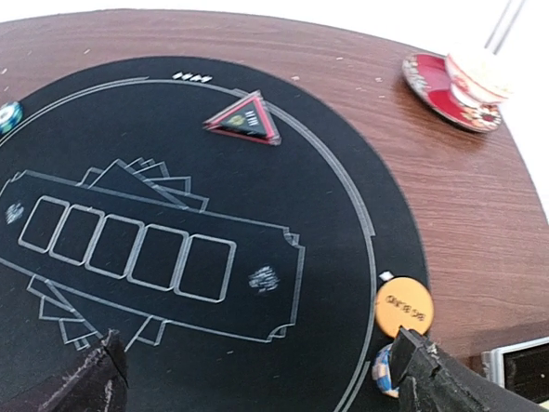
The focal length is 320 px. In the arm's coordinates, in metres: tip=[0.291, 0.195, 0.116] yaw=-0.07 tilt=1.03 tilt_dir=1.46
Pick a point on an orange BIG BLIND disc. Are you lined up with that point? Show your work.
Orange BIG BLIND disc: pixel (403, 300)
Spot straight below the gripper: (250, 368)
Offset right in the picture ≈ 0.112 m
Offset up in the picture ≈ 0.040 m
Picture right, in the arm's axes = (cos(yaw), sin(yaw)) = (cos(-0.07), sin(-0.07)) = (0.998, -0.070)
Picture up, in the arm's axes = (-sin(yaw), cos(yaw)) = (0.070, 0.998)
Move = offset right × picture right + offset up × picture up = 0.112 × (0.998, -0.070) + 0.040 × (0.070, 0.998) = (0.115, 0.032) m
Goal = tip + move = (0.291, 0.195) + (0.115, 0.032) = (0.406, 0.227) m
Length of the move = √(0.115² + 0.032²) = 0.119 m
Lined up (within 0.02 m)? 0.119 ≥ 0.02, so no
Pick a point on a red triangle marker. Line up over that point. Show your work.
Red triangle marker: pixel (246, 119)
Spot straight below the gripper: (250, 368)
Offset right in the picture ≈ -0.005 m
Offset up in the picture ≈ 0.209 m
Picture right, in the arm's axes = (cos(yaw), sin(yaw)) = (cos(-0.07), sin(-0.07)) = (0.998, -0.070)
Picture up, in the arm's axes = (-sin(yaw), cos(yaw)) = (0.070, 0.998)
Move = offset right × picture right + offset up × picture up = -0.005 × (0.998, -0.070) + 0.209 × (0.070, 0.998) = (0.010, 0.209) m
Goal = tip + move = (0.291, 0.195) + (0.010, 0.209) = (0.301, 0.404) m
Length of the move = √(0.010² + 0.209²) = 0.209 m
Already lined up (within 0.02 m)? 0.209 ≥ 0.02, so no
